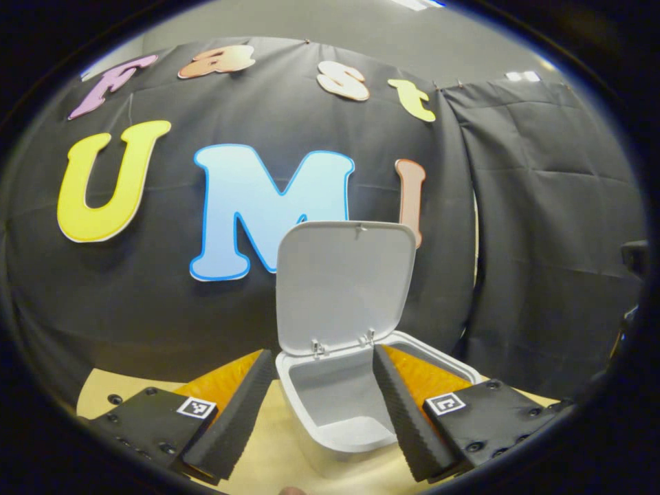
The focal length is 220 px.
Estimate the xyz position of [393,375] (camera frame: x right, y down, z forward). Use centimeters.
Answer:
(3.5, 7.7, 9.5)

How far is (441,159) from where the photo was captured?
26.63 inches

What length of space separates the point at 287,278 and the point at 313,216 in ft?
0.905

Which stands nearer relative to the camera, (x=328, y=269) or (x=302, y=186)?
(x=328, y=269)

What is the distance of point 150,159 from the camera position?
0.336m

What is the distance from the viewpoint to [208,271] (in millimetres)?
403

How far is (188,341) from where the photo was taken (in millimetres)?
383

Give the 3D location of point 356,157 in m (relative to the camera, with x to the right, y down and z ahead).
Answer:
(0.078, -0.295, 0.576)

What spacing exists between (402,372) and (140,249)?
0.505 meters

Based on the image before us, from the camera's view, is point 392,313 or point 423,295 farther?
point 423,295

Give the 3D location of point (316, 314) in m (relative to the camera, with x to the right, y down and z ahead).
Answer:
(-0.017, 0.099, 0.272)

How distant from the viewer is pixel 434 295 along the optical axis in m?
0.639

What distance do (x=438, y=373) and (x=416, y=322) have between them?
2.022 ft

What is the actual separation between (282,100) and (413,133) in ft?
1.606

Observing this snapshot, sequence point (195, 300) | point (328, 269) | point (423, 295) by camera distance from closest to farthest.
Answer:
point (328, 269)
point (195, 300)
point (423, 295)

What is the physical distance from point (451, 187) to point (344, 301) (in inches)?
24.90

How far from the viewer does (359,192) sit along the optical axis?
576 millimetres

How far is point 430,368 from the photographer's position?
0.314 ft

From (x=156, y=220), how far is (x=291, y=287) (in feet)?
1.163

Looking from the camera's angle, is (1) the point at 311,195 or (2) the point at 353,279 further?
(1) the point at 311,195

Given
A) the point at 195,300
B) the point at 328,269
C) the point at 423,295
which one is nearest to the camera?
the point at 328,269

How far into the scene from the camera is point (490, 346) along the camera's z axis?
568 millimetres

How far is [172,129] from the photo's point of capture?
0.358 metres
